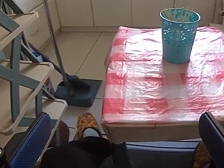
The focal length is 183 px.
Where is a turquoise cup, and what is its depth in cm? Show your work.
Pixel: (179, 37)
Edges: (161, 31), (194, 39)
Span in pixels = √((194 - 161)² + (39 - 31)²) = 34 px
Actual span ≈ 10.9 cm
Distance = focal length · actual span / span in pixels = 183 · 10.9 / 34 = 58.7 cm
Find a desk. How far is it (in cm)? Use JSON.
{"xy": [184, 104], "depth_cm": 45.7}
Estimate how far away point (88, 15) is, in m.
1.679
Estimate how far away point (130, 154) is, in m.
0.770
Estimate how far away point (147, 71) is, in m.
0.584
